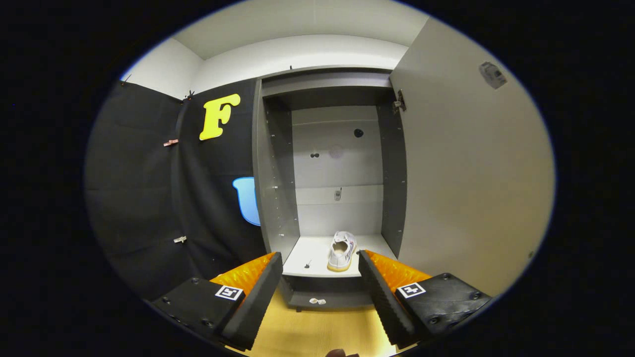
Range to the white shoe at (342, 251)? No need to be exact. Tell me briefly. -> The z-distance from the camera to the white shoe at (342, 251) is 47 cm.
the camera and the grey shoe cabinet at (278, 198) more than 80 cm apart? -> no
What's the z-distance of the spot at (264, 140) from the camera? No need to be exact. Tell me briefly. -> Along the camera's viewing axis, the spot at (264, 140) is 39 cm out.
Relative to the spot at (432, 148), how far back does the spot at (347, 131) sit? No need to be exact. Tell me briefly. -> Measured from the camera, the spot at (347, 131) sits behind the spot at (432, 148) by 36 cm.
How far from the camera would you say the spot at (284, 256) is? No need to be exact. Tell me briefly. -> In camera coordinates, the spot at (284, 256) has a depth of 46 cm.
What distance separates the spot at (343, 229) from the camera? No need to be exact. Tell me briefly. -> Measured from the camera, the spot at (343, 229) is 65 cm away.
